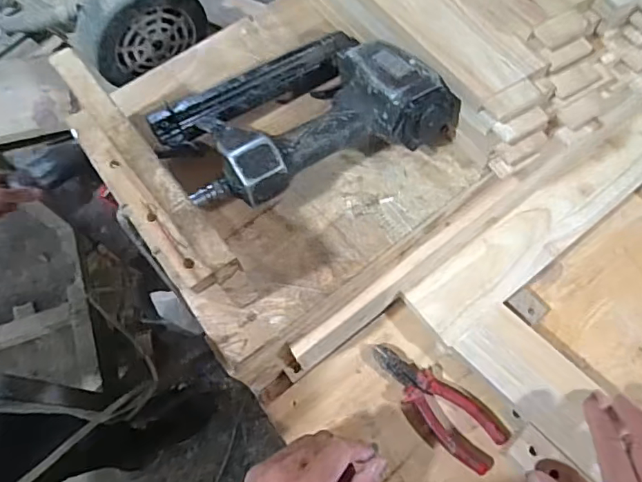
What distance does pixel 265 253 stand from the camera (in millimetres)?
445

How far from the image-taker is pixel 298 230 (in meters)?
0.45

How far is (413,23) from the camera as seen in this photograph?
1.406 ft

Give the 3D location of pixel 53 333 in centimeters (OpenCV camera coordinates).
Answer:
(-73.8, 25.1, 145.6)

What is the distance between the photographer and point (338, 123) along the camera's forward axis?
0.42 m

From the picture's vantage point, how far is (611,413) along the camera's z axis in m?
0.46

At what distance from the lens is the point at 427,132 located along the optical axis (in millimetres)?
436

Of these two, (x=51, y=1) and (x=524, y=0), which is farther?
(x=51, y=1)

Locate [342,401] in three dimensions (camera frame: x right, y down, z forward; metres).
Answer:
(0.024, 0.167, 0.539)

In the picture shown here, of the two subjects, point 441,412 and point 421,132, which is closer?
point 421,132

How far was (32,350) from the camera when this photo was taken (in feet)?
4.86

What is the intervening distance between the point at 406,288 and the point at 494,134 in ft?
0.63

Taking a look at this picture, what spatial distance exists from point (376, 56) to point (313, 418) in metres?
0.36

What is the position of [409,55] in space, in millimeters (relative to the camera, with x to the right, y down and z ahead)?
(79, -164, 433)

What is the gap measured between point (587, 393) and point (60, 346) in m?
1.38

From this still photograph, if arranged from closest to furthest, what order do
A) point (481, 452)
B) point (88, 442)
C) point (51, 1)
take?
point (481, 452) < point (51, 1) < point (88, 442)

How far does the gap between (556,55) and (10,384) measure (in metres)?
1.08

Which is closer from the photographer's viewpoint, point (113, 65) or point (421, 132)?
point (421, 132)

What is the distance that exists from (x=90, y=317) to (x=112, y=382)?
18.7 cm

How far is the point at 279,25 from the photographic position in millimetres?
539

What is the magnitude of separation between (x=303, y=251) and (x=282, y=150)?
0.299ft

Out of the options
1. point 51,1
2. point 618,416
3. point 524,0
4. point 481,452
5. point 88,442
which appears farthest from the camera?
point 88,442

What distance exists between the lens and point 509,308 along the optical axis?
0.53 meters
